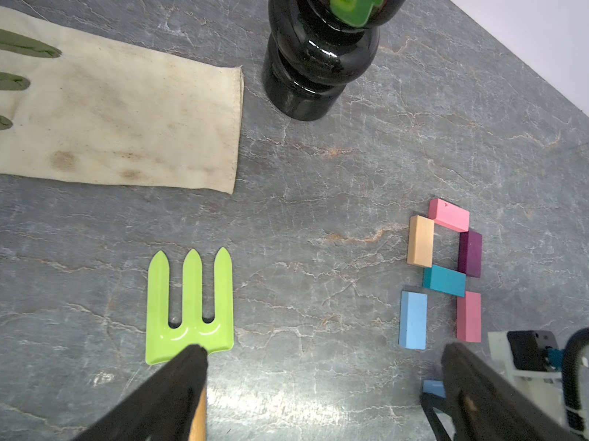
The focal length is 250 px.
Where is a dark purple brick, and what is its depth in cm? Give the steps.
Pixel: (470, 252)
Opposite edges: (468, 276), (471, 229)
Apparent size = sqrt((471 - 468)**2 + (276 - 229)**2) = 47 px
Physical size ~ 6.3 cm
Depth = focal length * physical size / apparent size = 250 * 6.3 / 47 = 33.5 cm
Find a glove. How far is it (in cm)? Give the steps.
Pixel: (116, 114)
Opposite edges: (88, 183), (105, 38)
Apparent size = sqrt((105 - 88)**2 + (183 - 38)**2) = 146 px
Physical size ~ 13.0 cm
Depth = focal length * physical size / apparent size = 250 * 13.0 / 146 = 22.3 cm
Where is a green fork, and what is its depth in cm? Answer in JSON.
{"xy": [190, 308], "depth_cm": 22.3}
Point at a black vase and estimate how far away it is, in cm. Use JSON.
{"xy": [314, 60], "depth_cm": 21.2}
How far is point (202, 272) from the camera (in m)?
0.235
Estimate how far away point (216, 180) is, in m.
0.246
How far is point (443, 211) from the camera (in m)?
0.341
